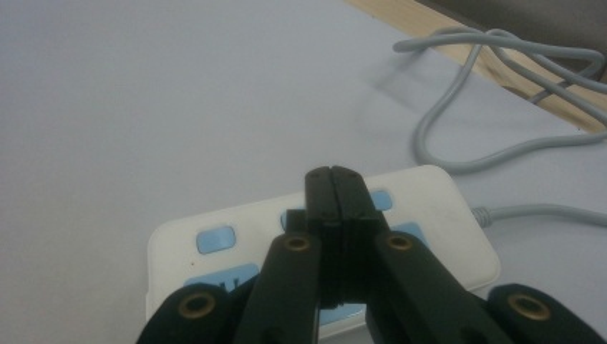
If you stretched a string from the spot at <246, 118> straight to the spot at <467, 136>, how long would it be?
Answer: 167 millimeters
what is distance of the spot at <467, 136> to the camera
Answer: 235 millimeters
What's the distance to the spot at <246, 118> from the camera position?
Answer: 231 millimeters
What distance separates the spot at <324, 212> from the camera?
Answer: 85 millimeters
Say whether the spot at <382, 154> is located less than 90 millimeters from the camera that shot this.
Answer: No
